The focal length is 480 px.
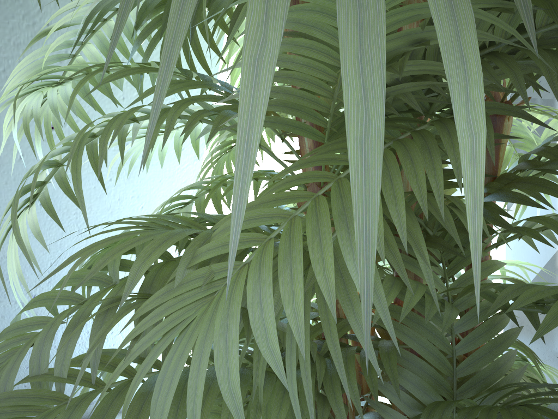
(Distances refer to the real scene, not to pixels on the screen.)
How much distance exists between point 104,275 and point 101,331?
0.10 metres

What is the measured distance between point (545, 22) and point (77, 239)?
1.43m

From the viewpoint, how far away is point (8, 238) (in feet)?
4.58

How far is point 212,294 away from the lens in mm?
301

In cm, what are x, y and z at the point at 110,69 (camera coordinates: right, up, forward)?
(-18, 15, 53)

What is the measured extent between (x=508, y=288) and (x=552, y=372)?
1.86ft

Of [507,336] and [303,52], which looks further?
[507,336]

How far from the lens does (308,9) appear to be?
27 centimetres

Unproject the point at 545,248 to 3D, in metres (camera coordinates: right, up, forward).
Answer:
(0.91, -0.13, 1.66)

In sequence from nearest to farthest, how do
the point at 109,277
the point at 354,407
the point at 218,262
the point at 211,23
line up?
the point at 218,262
the point at 109,277
the point at 354,407
the point at 211,23

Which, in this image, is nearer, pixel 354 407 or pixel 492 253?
pixel 354 407

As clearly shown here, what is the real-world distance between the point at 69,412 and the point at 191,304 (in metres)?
0.11

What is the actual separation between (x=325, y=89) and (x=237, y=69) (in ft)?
1.69

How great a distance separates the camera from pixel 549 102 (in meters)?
1.61

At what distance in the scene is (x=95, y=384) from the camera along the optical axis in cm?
35

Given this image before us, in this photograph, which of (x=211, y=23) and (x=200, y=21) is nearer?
(x=200, y=21)

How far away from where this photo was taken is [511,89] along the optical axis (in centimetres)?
43

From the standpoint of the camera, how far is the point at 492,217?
1.41 ft

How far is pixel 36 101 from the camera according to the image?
0.58 meters

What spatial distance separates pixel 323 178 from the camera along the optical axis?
349 mm

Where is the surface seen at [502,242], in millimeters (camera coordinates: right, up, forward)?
(224, -33, 486)

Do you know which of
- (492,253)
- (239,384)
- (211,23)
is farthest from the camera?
(492,253)

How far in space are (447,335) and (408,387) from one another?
64 mm
